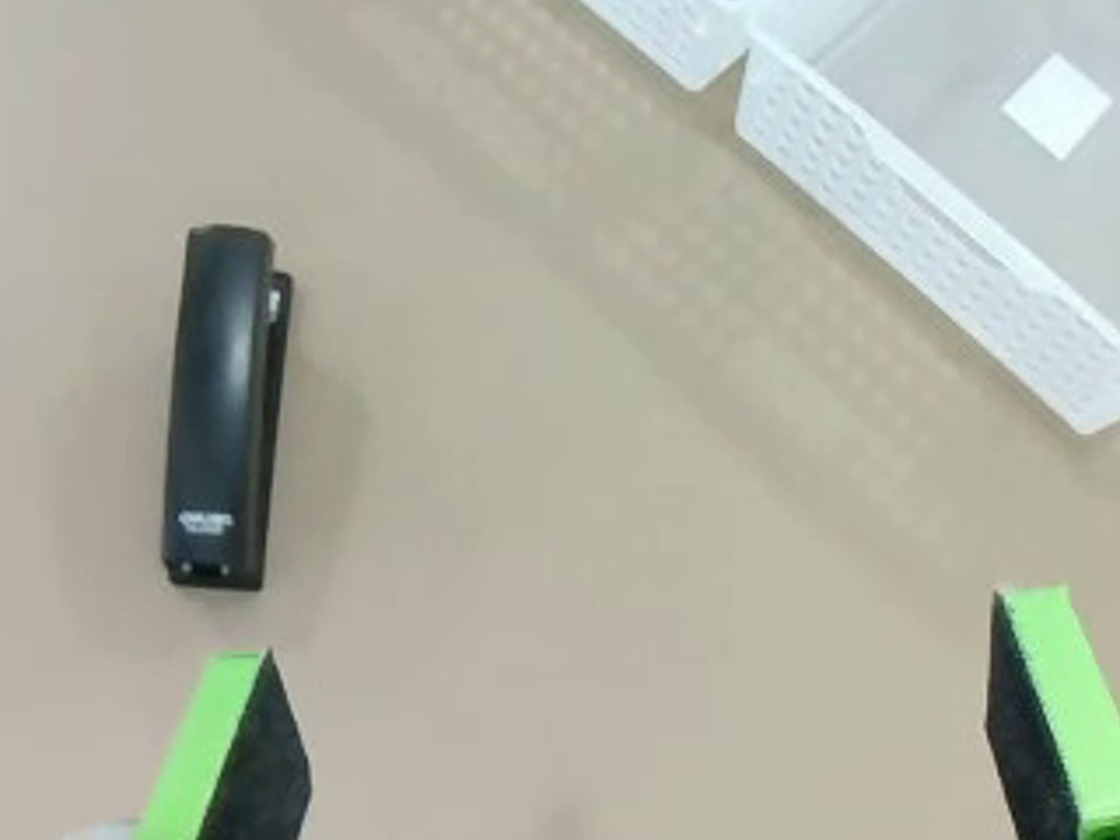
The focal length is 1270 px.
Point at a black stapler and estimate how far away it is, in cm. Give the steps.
Pixel: (232, 341)
Edges: (206, 587), (243, 228)
Apparent size = √((243 - 206)² + (587 - 228)²) = 361 px
True size ≈ 11.9 cm
Depth = focal length · true size / apparent size = 1270 · 11.9 / 361 = 41.9 cm
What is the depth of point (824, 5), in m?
0.508
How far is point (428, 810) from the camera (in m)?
0.395
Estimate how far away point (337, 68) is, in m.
0.515
